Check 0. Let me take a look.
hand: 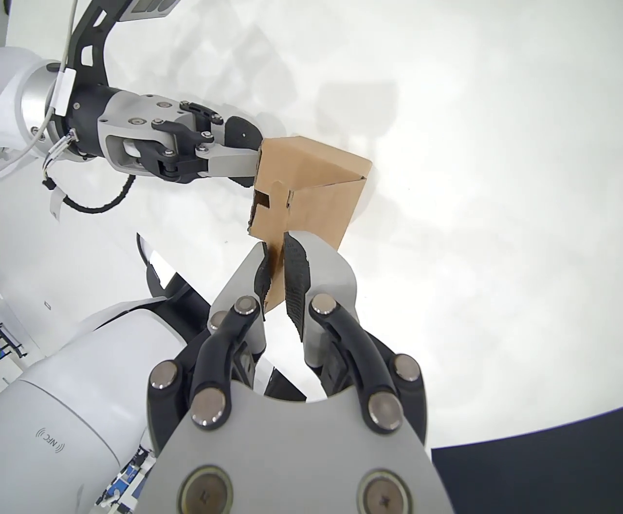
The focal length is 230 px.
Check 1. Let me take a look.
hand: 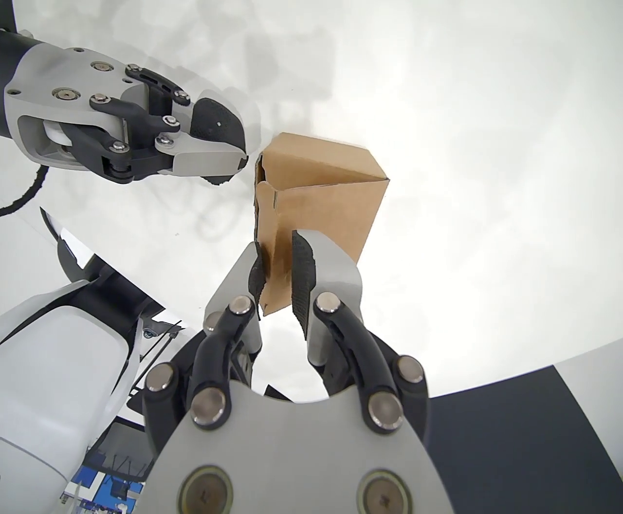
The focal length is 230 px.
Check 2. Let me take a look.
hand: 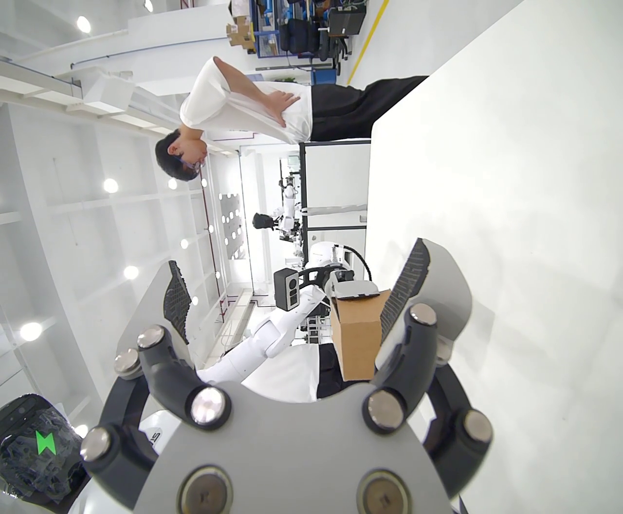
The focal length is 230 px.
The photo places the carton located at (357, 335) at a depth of 26 cm.
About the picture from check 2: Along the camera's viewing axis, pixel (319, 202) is 99 cm out.
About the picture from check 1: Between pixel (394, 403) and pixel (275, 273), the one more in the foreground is pixel (394, 403).
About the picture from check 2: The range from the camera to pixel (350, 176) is 95 cm.
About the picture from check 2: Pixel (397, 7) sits 182 cm from the camera.
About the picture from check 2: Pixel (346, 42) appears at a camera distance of 348 cm.
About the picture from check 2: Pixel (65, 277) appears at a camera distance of 524 cm.
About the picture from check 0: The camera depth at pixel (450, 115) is 19 cm.
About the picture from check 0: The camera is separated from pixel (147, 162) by 17 cm.
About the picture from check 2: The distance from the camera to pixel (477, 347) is 28 cm.
